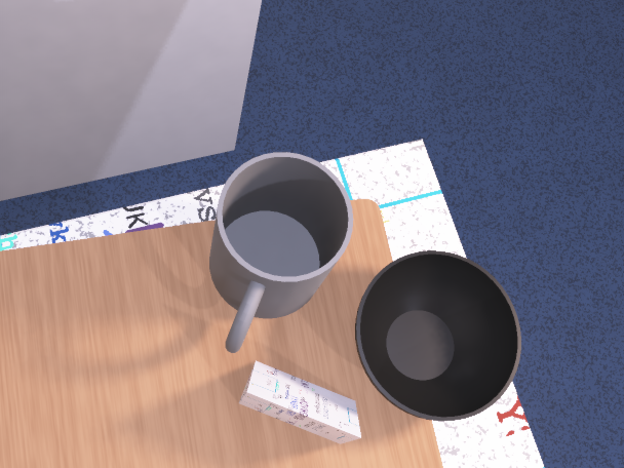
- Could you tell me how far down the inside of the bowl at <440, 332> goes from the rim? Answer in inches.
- 1.7 inches
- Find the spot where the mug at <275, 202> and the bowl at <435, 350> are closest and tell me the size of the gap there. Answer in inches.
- 1.0 inches
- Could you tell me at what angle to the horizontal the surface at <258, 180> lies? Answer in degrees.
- 90 deg
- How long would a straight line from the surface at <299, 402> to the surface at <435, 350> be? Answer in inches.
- 4.6 inches
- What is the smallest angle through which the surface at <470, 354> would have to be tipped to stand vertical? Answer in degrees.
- 47 deg
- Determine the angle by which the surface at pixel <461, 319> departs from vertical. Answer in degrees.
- 48 deg
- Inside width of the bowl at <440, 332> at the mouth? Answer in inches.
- 4.1 inches
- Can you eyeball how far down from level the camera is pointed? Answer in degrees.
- 70 deg
